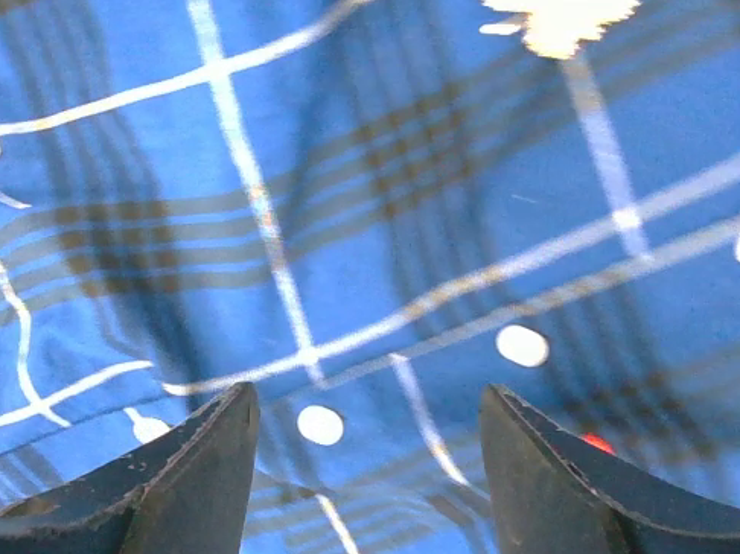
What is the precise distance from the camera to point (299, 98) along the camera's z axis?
20.3 centimetres

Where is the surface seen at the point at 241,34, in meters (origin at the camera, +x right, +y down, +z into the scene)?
(-0.042, -0.079, 0.200)

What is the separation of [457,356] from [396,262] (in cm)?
4.1

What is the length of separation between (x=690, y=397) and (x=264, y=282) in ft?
0.50

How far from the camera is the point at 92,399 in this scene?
0.23 meters

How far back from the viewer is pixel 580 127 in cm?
19.0

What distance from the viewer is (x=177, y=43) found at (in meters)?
0.20

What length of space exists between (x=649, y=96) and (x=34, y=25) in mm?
203

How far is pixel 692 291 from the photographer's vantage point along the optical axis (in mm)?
190

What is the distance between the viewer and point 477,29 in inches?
7.56

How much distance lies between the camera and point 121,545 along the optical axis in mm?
67

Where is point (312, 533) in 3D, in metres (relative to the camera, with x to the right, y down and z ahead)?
(-0.024, 0.107, 0.242)

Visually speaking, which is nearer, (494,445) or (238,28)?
(494,445)

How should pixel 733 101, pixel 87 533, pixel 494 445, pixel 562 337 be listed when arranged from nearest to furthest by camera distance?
1. pixel 87 533
2. pixel 494 445
3. pixel 733 101
4. pixel 562 337

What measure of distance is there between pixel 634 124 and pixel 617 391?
0.293 feet

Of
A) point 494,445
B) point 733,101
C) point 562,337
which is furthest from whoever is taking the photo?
point 562,337

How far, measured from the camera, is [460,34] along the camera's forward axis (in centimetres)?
19.4

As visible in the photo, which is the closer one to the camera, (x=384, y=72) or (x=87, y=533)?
(x=87, y=533)

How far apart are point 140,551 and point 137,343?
16.5cm

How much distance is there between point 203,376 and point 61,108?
4.25 inches

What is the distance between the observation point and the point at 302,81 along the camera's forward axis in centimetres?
20.2

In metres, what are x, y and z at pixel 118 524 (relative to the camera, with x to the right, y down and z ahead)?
(-0.029, 0.029, 0.067)

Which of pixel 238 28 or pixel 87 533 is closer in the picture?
pixel 87 533
